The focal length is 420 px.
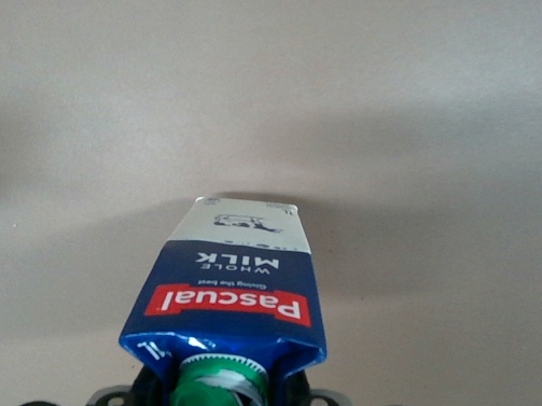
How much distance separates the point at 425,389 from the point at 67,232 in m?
0.350

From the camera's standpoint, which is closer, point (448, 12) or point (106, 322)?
point (448, 12)

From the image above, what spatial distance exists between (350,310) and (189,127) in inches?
8.19

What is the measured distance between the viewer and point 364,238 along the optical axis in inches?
13.97

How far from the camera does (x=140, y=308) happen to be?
0.143 meters

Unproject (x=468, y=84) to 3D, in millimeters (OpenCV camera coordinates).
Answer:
(154, -92, 337)

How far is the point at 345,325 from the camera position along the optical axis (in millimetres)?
368

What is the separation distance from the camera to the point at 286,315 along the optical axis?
0.482 feet

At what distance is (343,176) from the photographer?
345 millimetres

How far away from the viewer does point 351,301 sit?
0.364 meters

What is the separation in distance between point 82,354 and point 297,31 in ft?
1.090

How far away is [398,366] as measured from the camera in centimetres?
37.6

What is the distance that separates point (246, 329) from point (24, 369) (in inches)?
13.22

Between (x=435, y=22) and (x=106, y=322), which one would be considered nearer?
(x=435, y=22)

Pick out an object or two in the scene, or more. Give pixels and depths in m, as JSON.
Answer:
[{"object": "milk", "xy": [228, 285], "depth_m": 0.162}]

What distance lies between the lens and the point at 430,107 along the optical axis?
0.339 meters

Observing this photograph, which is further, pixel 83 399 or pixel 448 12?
pixel 83 399

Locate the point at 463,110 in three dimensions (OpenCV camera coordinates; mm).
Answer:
(152, -73, 340)
